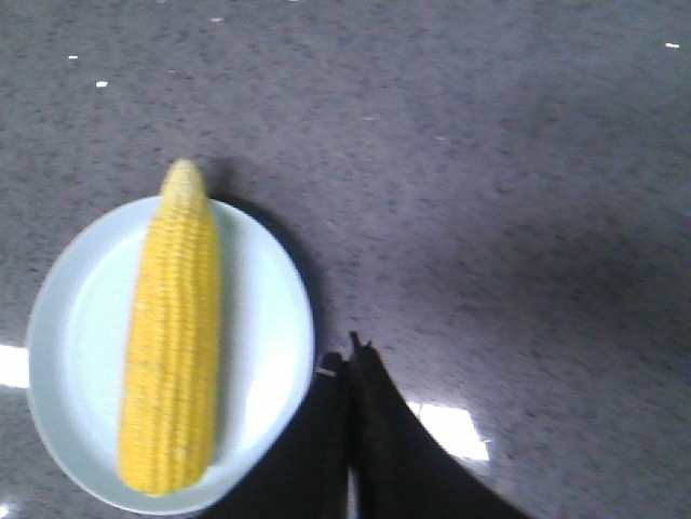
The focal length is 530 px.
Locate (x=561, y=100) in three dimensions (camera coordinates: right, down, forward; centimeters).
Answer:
(12.2, -8.1, 29.6)

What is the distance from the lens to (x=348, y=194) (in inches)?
12.53

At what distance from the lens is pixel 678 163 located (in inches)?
10.96

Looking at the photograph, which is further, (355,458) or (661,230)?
(661,230)

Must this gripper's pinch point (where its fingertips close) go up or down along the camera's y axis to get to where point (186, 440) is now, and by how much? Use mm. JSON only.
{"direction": "down", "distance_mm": 70}

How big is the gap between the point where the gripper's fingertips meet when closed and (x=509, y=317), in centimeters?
19.4

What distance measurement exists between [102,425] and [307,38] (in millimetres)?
274

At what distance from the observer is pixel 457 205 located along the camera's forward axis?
303 millimetres

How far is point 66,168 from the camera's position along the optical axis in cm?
36.7

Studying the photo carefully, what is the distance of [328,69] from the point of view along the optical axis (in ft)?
1.084

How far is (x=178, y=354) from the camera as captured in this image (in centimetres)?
28.2

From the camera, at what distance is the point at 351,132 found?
12.69 inches

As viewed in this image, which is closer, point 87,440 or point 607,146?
point 607,146

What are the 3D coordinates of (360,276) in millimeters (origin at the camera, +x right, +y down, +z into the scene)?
(11, 17, 311)

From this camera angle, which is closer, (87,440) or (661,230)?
(661,230)

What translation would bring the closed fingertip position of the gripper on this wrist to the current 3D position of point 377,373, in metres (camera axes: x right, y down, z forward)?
(0.004, -0.008, -0.016)

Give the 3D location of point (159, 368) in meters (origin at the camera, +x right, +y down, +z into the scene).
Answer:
(-0.095, 0.063, 0.279)

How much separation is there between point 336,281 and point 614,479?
176mm

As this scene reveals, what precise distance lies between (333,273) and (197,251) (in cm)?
7.9

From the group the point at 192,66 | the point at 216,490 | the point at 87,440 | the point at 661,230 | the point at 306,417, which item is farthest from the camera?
the point at 192,66

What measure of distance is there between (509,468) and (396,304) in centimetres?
10.3

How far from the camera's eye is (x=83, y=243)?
334mm

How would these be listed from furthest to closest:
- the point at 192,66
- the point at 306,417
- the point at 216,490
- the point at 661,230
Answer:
the point at 192,66 > the point at 216,490 > the point at 661,230 > the point at 306,417

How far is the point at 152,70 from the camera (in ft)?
1.179

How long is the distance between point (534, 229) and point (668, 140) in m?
0.081

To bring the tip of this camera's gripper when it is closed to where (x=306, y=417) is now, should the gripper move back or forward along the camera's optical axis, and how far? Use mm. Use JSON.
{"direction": "back", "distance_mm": 30}

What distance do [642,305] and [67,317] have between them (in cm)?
33.9
